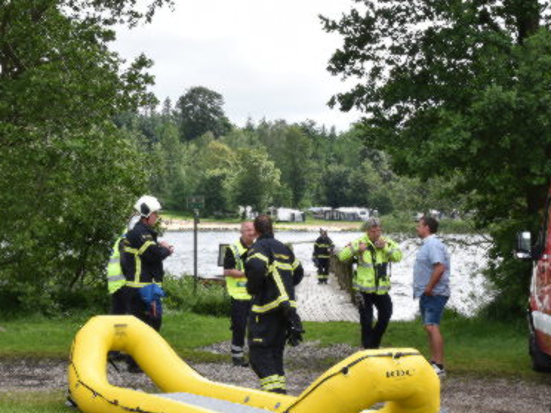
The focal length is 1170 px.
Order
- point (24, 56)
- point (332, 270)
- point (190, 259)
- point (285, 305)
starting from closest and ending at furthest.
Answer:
point (285, 305), point (24, 56), point (332, 270), point (190, 259)

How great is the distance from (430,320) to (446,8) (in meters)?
5.60

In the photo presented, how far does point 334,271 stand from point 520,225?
66.2 ft

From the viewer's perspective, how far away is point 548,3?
17987 mm

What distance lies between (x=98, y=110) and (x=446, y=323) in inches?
273

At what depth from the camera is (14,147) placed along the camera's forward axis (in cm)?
1925

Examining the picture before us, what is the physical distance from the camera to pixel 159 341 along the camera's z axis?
10.5m

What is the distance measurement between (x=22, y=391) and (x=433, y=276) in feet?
15.3

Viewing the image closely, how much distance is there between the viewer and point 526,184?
17363mm

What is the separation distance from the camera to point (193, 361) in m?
14.9

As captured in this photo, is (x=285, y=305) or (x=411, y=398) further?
(x=285, y=305)

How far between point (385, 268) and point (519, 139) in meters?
2.94

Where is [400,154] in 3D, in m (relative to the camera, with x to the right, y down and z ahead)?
(1.77, -0.73, 16.77)

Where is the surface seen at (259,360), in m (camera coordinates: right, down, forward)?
(-0.14, 1.36, 10.30)

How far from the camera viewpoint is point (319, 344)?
17.8 m

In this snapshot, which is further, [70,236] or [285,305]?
[70,236]

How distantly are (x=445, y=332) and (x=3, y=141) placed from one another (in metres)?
7.85

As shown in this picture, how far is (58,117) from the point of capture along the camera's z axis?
19565 millimetres

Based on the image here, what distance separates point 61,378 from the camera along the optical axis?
510 inches

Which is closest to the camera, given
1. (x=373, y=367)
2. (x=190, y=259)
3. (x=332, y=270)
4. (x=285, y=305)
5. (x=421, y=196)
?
(x=373, y=367)

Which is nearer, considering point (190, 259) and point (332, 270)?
point (332, 270)

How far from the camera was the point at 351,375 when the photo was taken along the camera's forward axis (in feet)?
23.3

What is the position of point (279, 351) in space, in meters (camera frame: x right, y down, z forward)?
(0.03, 1.29, 10.35)
